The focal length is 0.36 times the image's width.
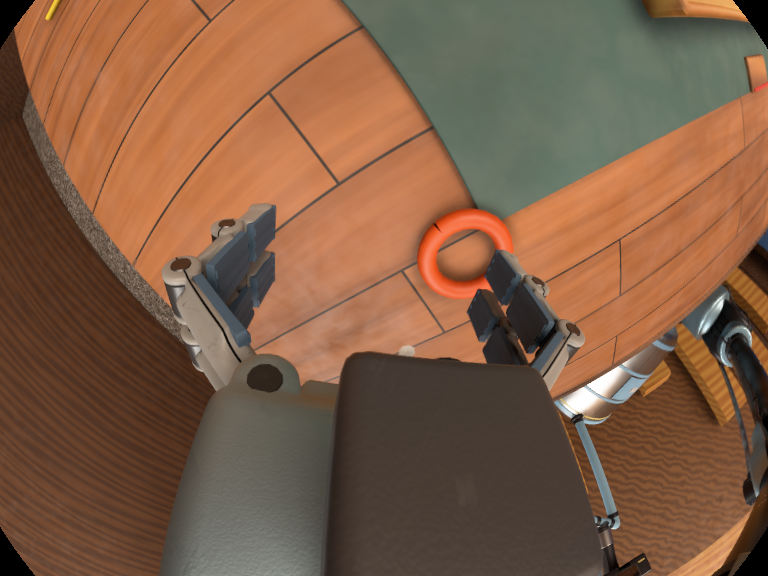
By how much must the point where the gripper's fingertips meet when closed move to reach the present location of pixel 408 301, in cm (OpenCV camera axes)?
(2.4, 2.6, 10.5)

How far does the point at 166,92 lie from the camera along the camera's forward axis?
0.427ft

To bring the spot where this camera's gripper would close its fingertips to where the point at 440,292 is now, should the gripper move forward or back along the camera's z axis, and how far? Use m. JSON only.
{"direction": "forward", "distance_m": 0.080}

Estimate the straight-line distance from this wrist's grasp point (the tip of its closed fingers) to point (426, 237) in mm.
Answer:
68

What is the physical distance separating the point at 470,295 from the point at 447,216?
0.076 metres

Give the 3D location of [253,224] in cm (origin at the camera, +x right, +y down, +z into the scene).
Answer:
(-5.6, -2.7, 10.6)

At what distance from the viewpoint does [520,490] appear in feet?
0.068

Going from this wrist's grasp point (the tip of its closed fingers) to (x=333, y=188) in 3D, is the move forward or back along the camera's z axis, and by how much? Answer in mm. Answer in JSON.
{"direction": "forward", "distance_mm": 43}

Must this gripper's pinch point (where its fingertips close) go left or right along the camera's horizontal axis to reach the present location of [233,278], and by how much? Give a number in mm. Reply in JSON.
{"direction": "left", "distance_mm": 57}

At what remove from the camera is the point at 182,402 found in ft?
4.092

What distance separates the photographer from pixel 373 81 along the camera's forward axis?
0.481 ft

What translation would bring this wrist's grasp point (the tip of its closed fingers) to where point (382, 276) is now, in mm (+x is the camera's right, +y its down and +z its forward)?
(0, 4, 89)

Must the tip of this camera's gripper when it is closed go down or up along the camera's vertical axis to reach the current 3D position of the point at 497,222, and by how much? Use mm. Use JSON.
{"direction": "up", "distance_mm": 36}

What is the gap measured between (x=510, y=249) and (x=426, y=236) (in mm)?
71

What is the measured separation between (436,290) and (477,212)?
7.4 centimetres

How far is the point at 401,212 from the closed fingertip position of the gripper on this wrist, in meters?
0.072

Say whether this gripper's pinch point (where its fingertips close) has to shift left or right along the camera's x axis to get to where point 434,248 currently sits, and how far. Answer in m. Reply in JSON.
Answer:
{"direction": "right", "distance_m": 0.040}

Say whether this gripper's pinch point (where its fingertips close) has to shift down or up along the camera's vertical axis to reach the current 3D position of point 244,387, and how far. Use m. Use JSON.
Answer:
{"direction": "down", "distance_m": 0.034}

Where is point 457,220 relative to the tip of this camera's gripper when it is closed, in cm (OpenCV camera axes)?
(5.5, -3.6, 4.3)

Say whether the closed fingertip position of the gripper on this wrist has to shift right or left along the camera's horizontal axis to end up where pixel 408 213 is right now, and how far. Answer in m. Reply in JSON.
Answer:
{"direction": "right", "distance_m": 0.020}
